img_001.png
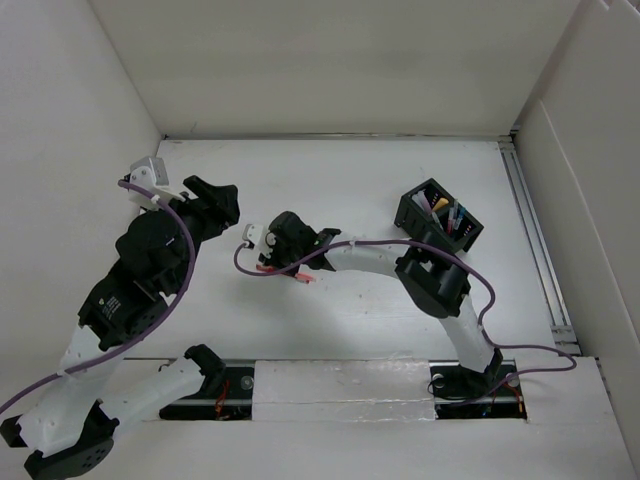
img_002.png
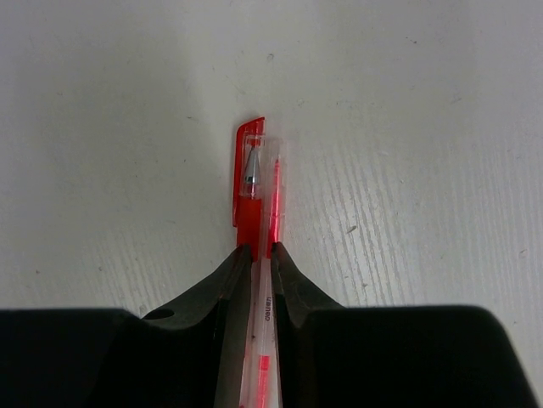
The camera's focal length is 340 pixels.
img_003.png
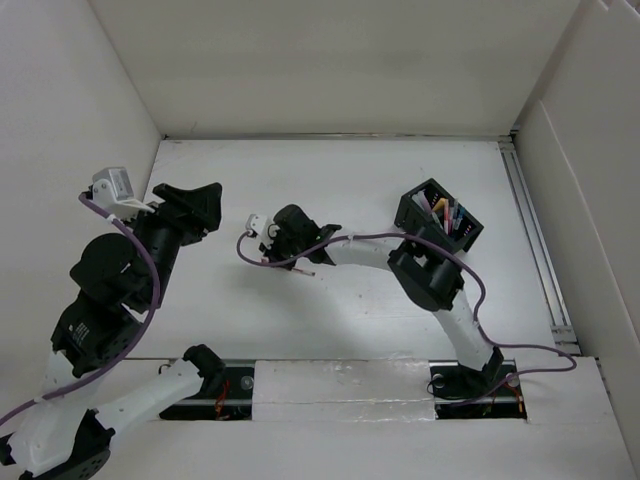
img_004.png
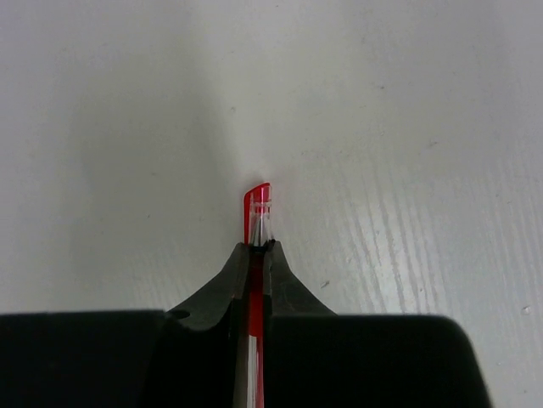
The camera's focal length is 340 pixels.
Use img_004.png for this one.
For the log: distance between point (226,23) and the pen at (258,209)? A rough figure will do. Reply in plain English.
It's about 0.08 m.
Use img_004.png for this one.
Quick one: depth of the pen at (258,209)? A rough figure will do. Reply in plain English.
About 0.15 m from the camera.
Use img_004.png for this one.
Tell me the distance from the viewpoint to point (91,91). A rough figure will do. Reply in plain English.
About 0.15 m from the camera.
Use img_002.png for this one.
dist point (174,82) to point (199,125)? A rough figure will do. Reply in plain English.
Just about 0.02 m.
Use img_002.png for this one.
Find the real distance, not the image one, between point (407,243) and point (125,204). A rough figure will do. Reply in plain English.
The distance is about 0.14 m.
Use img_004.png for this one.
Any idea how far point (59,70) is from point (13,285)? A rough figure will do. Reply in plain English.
Best guess: 0.10 m.
